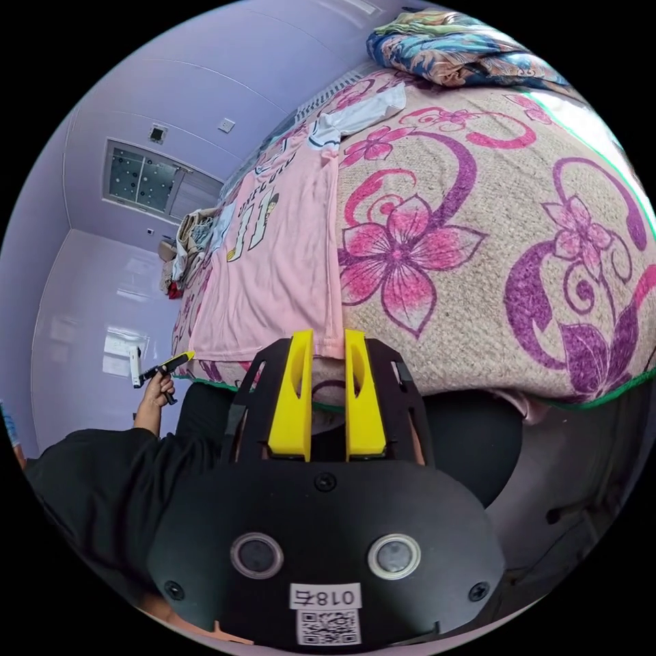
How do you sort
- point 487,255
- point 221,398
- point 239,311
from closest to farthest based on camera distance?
point 487,255 < point 239,311 < point 221,398

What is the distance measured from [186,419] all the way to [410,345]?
686 millimetres

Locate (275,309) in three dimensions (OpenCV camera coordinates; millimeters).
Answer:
(-79, -36, 279)

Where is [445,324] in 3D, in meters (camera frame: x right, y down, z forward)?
(0.090, -0.007, 0.133)

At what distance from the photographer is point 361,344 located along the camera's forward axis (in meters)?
0.106

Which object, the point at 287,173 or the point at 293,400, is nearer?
the point at 293,400

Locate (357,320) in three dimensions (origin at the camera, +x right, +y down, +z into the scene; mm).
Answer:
(28, -13, 187)

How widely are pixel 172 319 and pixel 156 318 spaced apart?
256 mm

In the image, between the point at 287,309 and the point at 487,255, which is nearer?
the point at 487,255

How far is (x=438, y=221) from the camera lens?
14.3 cm

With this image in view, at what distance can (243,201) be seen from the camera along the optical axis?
605 millimetres

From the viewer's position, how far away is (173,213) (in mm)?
1614

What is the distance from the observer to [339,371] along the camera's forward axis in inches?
8.07

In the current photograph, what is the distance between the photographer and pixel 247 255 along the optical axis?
0.421m

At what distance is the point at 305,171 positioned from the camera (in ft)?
1.104

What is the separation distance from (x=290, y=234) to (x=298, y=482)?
1.099 feet

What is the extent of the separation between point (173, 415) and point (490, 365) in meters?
3.298

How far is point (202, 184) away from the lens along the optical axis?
4.432 feet

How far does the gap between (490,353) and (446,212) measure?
12.9cm

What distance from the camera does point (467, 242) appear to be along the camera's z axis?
0.407ft

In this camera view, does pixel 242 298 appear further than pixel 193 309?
No

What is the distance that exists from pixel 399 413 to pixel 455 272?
0.126 metres

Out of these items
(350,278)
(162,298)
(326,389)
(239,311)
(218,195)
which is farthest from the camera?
(162,298)
